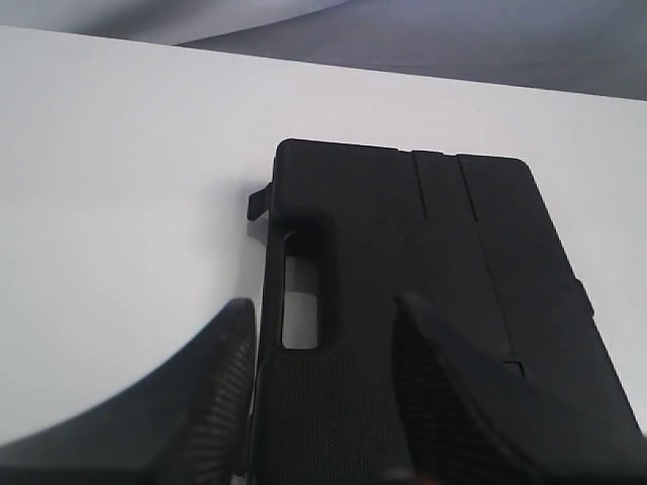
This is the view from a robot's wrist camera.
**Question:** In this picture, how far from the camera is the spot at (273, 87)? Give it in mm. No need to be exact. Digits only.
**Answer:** 543

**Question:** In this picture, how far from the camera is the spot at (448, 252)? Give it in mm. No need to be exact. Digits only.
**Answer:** 352

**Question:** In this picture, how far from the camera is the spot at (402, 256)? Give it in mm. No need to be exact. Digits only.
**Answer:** 342

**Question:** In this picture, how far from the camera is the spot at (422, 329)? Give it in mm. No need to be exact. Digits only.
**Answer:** 98

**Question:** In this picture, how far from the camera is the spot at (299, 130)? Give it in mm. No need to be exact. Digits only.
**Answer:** 499

